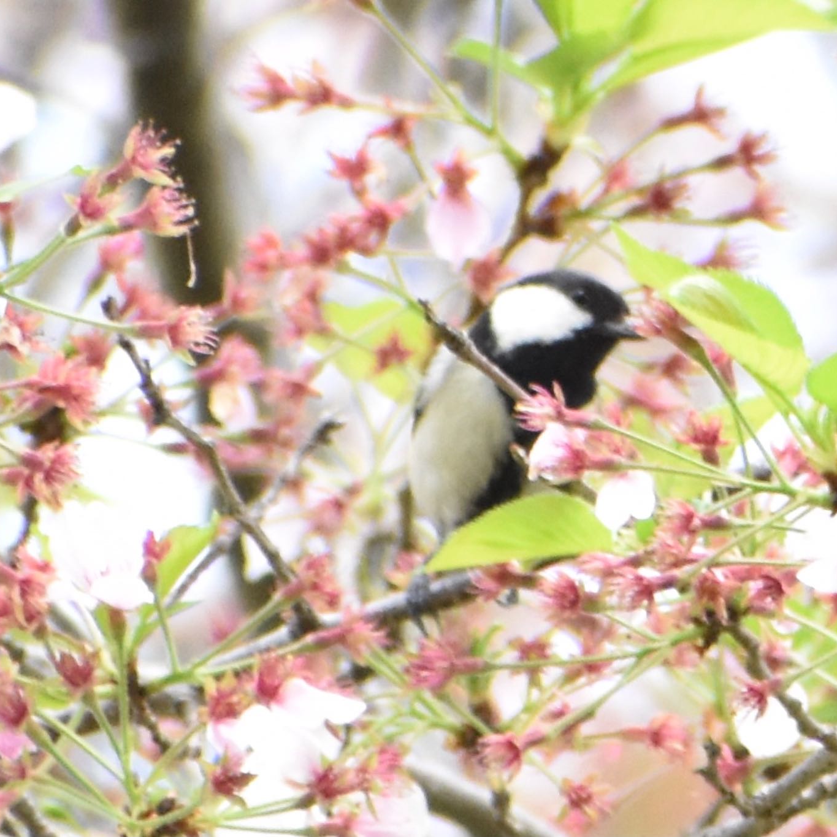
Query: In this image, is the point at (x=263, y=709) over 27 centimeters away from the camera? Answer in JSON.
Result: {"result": true}
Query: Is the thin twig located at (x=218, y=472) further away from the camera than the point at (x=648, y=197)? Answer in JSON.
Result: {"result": false}
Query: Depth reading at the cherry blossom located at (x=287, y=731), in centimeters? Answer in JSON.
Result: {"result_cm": 46.6}
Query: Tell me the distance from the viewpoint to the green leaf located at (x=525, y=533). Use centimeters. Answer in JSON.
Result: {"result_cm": 46.4}
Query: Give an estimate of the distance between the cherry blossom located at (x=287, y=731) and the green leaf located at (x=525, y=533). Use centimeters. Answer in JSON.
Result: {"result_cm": 6.0}
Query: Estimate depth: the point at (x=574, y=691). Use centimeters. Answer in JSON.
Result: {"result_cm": 51.9}
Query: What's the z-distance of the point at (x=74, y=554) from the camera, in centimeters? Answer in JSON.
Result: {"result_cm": 47.4}
